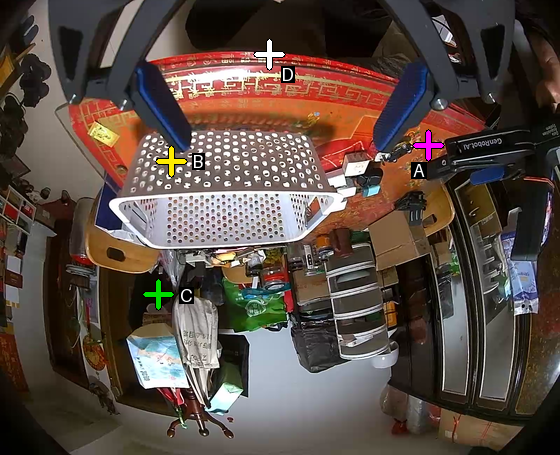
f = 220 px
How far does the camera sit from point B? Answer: 24.0 cm
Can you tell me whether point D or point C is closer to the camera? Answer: Point D
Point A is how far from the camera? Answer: 39.6 cm
